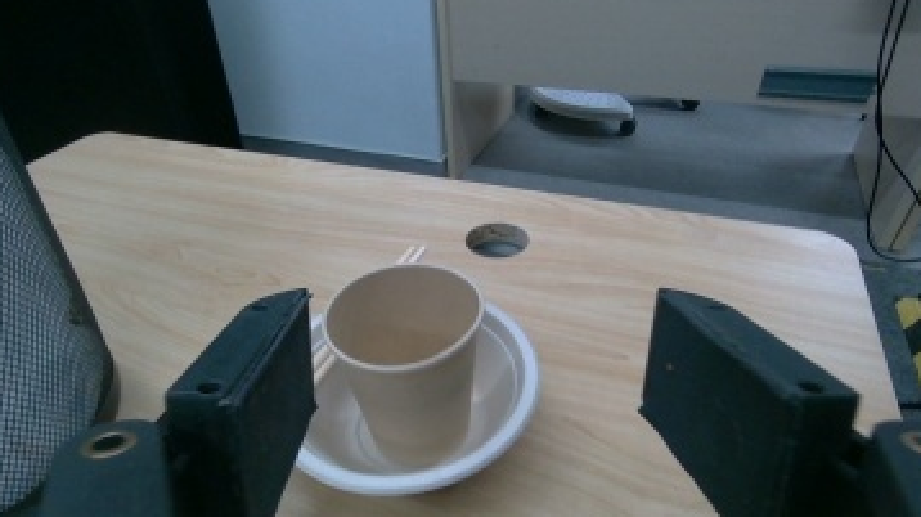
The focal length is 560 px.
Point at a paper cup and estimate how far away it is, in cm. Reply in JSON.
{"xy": [402, 315], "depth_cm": 27.9}
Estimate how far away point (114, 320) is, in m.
0.401
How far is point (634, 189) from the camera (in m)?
1.669
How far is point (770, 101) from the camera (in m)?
1.284
